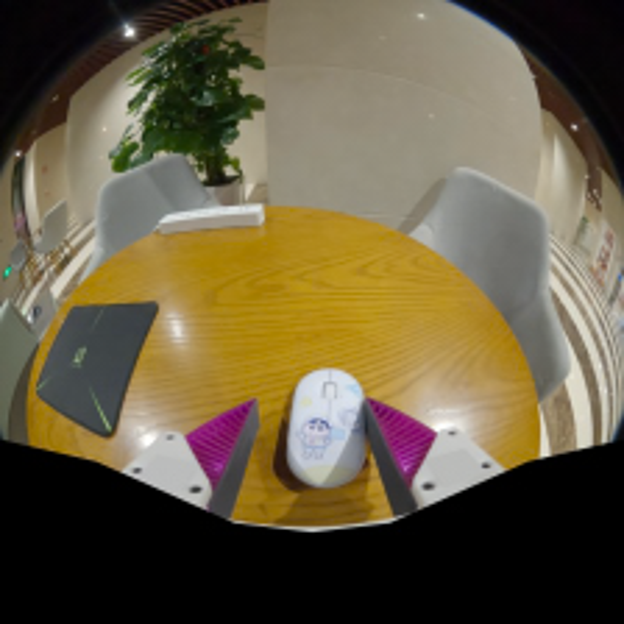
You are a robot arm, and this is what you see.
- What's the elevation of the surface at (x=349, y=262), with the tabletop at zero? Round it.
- 0.00 m.
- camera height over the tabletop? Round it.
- 0.20 m.
